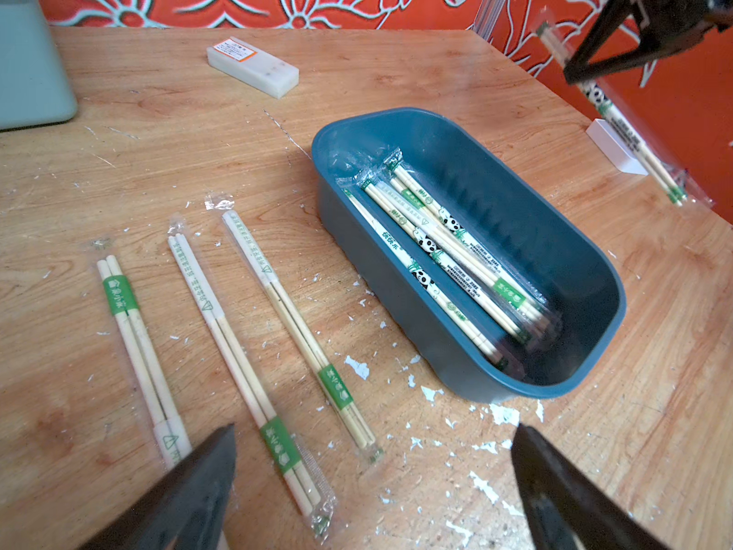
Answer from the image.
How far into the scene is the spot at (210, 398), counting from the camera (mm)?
I'd say 186 millimetres.

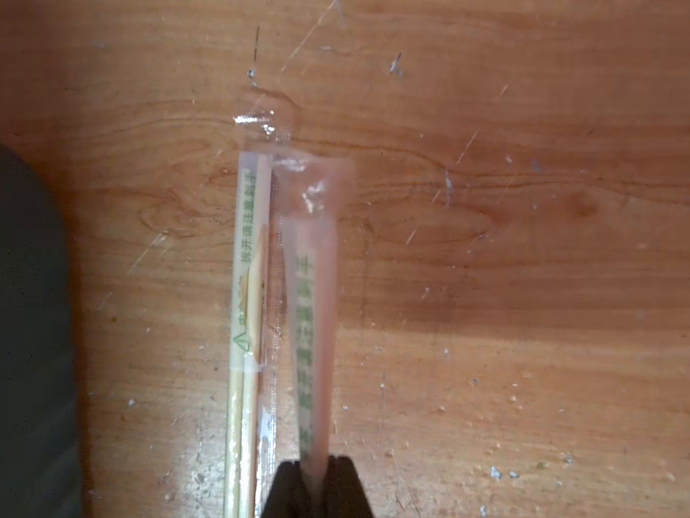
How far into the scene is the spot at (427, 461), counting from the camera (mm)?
I'd say 154 millimetres.

